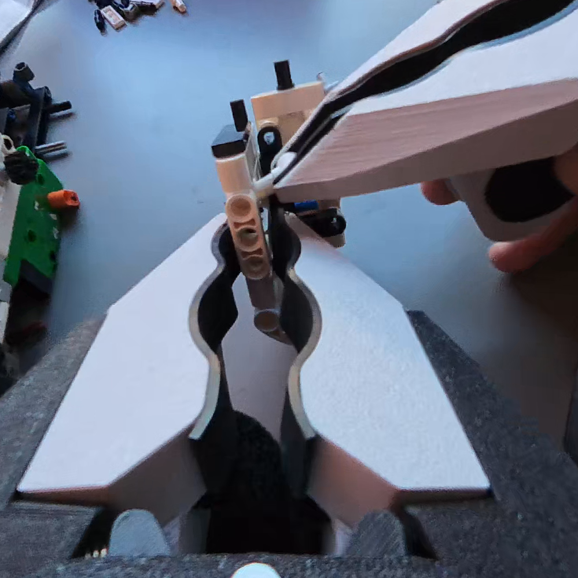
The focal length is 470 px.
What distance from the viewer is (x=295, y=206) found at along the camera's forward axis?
0.13 metres

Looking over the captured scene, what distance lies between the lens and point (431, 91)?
0.10 meters

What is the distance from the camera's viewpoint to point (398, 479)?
67 mm

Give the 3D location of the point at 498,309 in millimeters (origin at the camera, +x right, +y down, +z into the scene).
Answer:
(74, 6, 171)

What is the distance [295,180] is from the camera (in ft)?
0.37

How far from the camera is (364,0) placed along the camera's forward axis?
0.26 m

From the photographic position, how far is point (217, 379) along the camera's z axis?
81 mm

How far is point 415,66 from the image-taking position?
0.12 metres

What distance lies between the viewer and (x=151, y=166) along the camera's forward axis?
23.0cm

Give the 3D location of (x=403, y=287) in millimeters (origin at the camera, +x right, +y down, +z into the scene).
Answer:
(43, -1, 180)

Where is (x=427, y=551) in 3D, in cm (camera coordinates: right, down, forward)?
(1.7, 3.3, 6.2)

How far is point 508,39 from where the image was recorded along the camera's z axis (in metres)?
0.10
